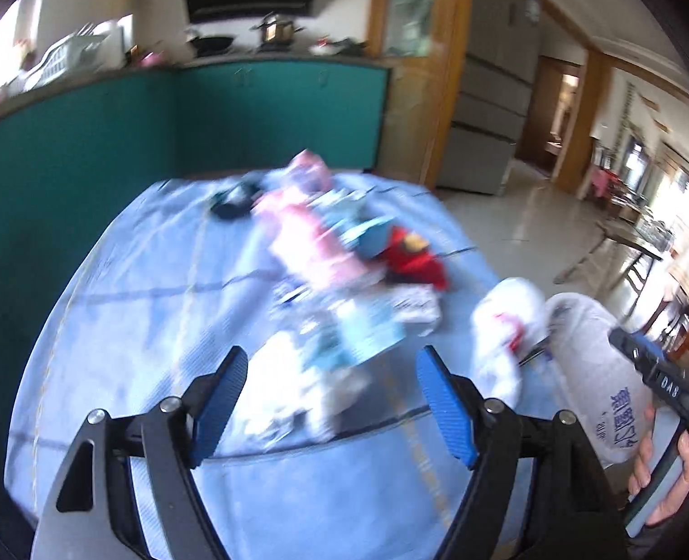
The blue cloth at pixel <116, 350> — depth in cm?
Estimated at 17.5 cm.
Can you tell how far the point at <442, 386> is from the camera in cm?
8.8 cm or so.
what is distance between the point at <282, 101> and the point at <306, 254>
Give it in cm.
Roughly 156.1 cm.
